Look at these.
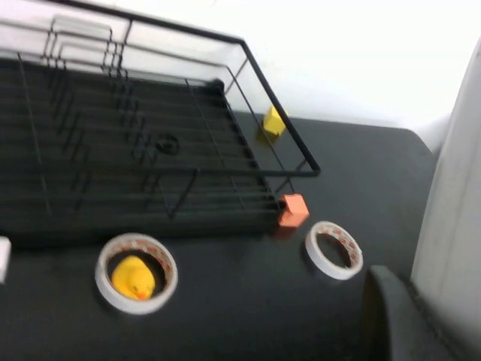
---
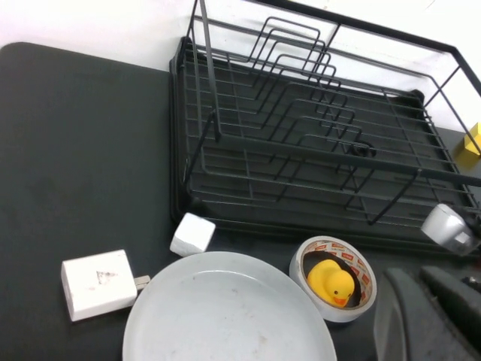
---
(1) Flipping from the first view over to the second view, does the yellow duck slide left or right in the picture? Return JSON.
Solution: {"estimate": "right"}
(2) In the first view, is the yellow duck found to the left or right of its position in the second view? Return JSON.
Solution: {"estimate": "left"}
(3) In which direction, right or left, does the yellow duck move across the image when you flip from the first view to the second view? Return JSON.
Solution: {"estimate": "right"}
